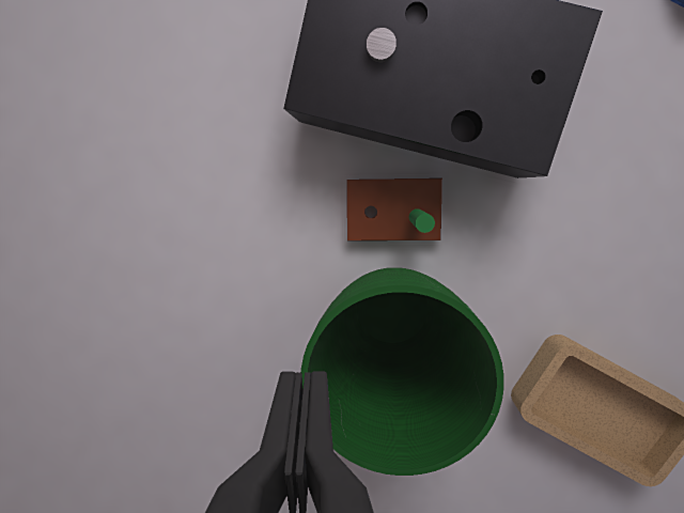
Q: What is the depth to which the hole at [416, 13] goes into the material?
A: 0.5 cm.
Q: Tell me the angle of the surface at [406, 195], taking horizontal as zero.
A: 0°.
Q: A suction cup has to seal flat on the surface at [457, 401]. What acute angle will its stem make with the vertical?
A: 86°.
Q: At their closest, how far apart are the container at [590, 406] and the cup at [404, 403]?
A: 7.2 cm.
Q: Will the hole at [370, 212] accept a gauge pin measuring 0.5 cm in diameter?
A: Yes.
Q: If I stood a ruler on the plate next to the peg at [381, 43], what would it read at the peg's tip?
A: 0.6 cm.
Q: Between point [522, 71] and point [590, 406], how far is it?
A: 23.4 cm.
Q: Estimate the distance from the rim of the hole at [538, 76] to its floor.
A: 1.0 cm.
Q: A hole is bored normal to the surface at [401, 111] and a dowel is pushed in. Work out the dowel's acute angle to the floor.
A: 90°.
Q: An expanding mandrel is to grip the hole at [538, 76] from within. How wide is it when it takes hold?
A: 0.8 cm.
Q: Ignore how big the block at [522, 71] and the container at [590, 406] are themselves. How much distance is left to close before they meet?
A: 11.5 cm.
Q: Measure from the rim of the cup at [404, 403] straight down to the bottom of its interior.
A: 12.1 cm.
